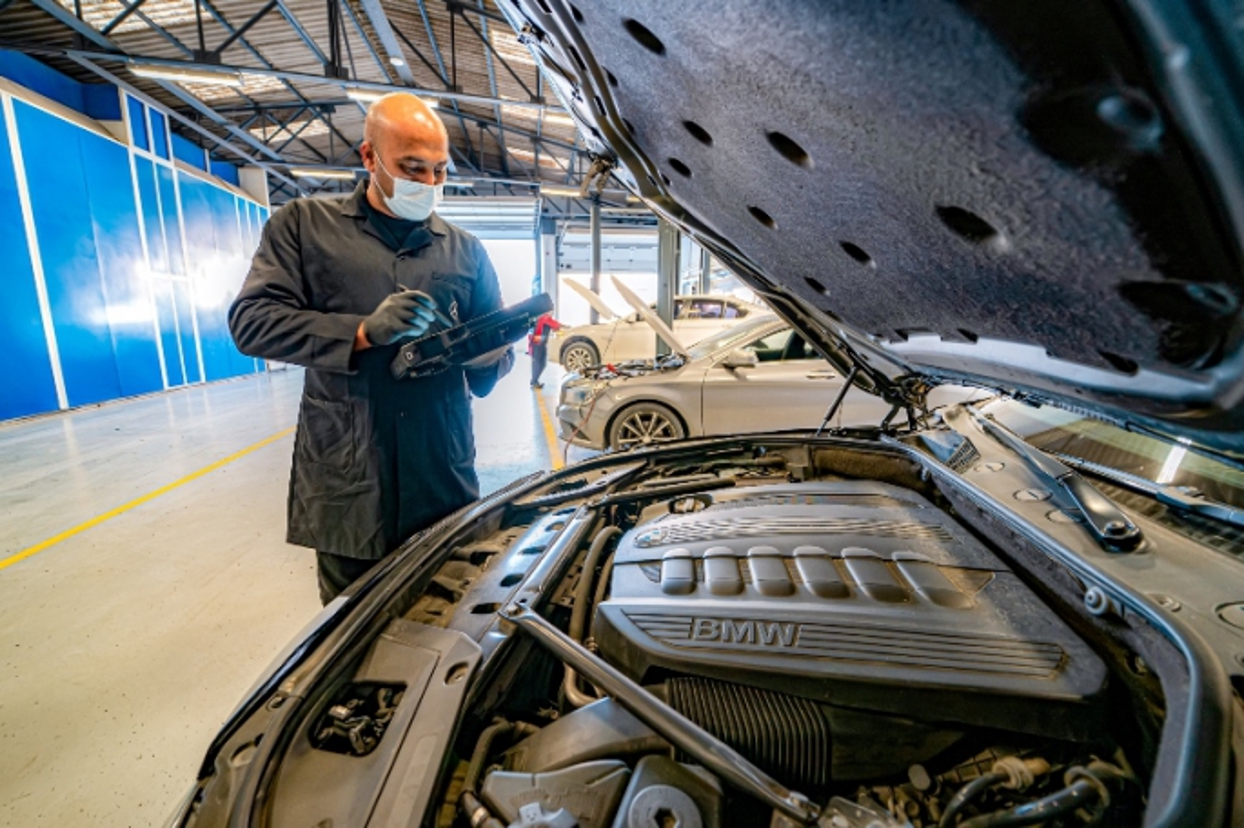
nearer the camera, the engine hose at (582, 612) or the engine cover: the engine cover
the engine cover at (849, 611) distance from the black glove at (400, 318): 97.1 cm
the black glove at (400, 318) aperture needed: 8.6 cm
